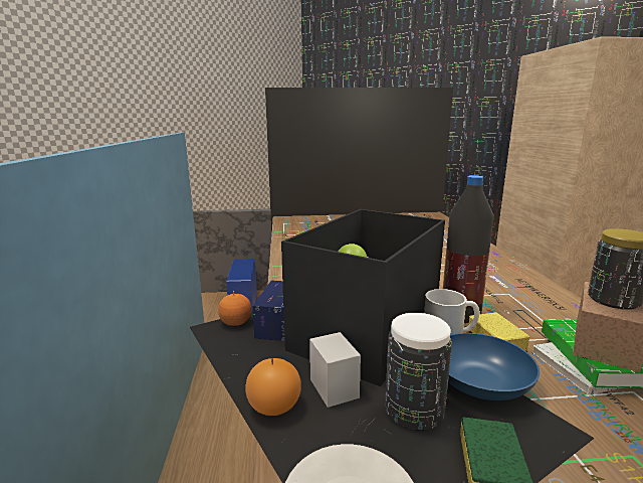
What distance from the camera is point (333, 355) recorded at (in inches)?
24.23

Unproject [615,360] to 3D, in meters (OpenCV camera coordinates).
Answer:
(0.475, 0.192, 0.649)

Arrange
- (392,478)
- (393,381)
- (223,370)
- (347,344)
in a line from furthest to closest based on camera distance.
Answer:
(223,370), (347,344), (393,381), (392,478)

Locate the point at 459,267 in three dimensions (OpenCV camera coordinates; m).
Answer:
(0.290, 0.054, 0.844)

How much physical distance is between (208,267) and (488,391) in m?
2.067

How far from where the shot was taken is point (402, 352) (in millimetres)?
546

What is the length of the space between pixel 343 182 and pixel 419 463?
4.519ft

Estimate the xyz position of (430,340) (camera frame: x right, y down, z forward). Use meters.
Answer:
(0.144, 0.131, 0.532)

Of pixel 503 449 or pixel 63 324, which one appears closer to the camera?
pixel 503 449

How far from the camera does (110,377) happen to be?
904mm

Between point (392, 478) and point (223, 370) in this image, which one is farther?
point (223, 370)

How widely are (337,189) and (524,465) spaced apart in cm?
141.1

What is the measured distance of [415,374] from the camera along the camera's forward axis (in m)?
0.544

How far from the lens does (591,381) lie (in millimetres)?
651

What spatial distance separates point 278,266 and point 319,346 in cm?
59.1

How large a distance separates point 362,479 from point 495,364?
34.5 cm

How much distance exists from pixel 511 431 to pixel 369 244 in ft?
1.651

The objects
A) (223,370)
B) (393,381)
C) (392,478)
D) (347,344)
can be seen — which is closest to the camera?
(392,478)

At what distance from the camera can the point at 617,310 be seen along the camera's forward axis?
0.656 metres

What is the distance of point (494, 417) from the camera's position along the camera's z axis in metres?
0.601

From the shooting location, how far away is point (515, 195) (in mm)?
1908

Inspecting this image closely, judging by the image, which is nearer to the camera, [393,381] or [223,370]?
[393,381]

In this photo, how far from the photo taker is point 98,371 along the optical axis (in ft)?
2.798
